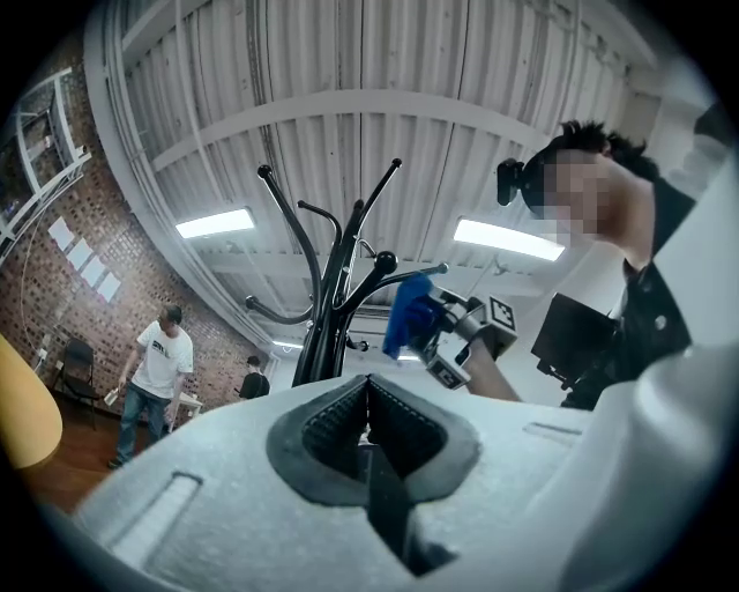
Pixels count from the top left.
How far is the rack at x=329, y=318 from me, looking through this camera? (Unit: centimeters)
21.2 centimeters.
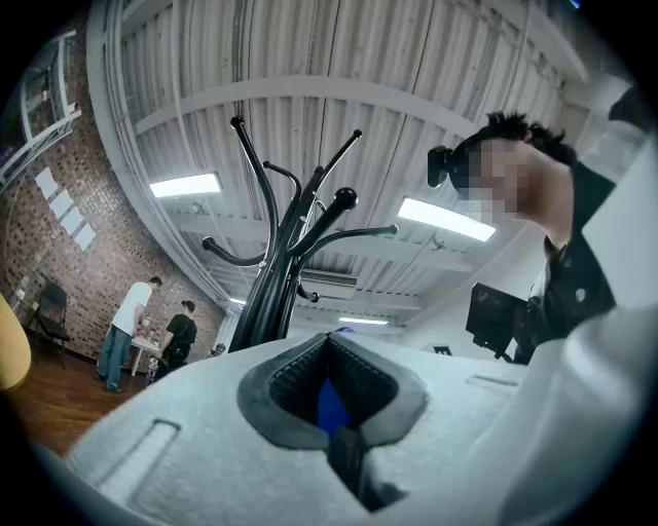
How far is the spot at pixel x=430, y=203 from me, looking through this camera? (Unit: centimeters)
113.3 centimeters.
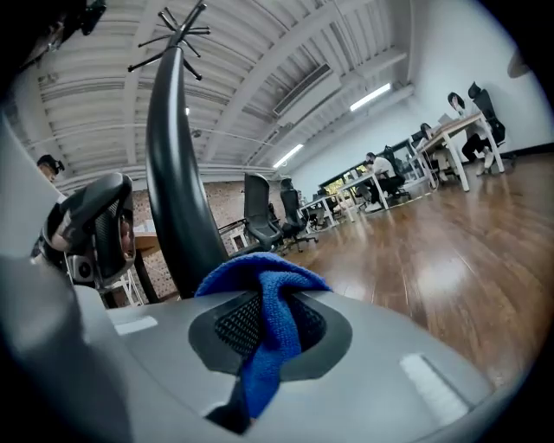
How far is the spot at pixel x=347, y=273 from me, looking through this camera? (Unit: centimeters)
89.8 centimeters.
